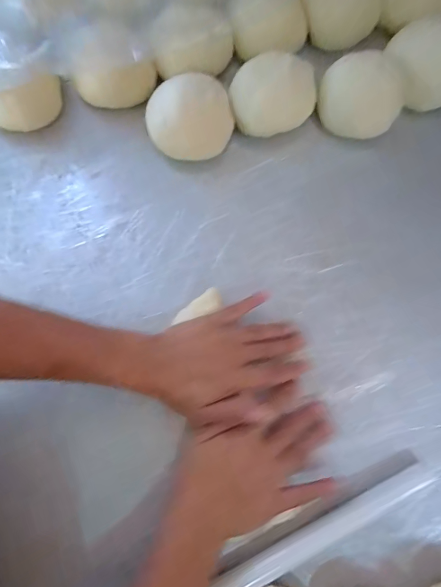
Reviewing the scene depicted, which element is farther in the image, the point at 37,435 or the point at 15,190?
the point at 15,190

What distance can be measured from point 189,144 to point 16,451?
1.225 ft

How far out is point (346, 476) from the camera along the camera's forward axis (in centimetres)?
34.6

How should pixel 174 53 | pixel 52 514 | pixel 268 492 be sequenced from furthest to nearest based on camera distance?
pixel 174 53 > pixel 52 514 > pixel 268 492

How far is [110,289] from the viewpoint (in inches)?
15.53

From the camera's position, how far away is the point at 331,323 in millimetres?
381

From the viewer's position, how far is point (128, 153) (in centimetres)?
42.7

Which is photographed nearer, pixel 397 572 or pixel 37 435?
pixel 397 572

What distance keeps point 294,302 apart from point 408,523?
0.756 feet

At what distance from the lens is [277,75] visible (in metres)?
0.399

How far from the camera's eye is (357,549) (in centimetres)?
33.4

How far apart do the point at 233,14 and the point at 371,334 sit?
376 mm

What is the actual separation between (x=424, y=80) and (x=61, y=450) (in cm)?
57.0

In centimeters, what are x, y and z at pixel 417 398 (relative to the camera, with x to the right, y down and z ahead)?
(19.6, 10.5, 36.2)

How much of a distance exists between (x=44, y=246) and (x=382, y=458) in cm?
41.4

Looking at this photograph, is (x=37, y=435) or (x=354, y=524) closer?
(x=354, y=524)

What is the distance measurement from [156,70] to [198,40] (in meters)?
0.055

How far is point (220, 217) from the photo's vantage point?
412 millimetres

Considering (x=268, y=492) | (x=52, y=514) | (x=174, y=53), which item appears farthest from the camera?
(x=174, y=53)

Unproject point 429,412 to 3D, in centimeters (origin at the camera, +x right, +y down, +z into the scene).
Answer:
(20.6, 11.7, 35.8)

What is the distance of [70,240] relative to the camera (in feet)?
1.335

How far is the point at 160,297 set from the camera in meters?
0.391

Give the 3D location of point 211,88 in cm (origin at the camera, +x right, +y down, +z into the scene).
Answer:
(-1.0, -21.3, 37.8)
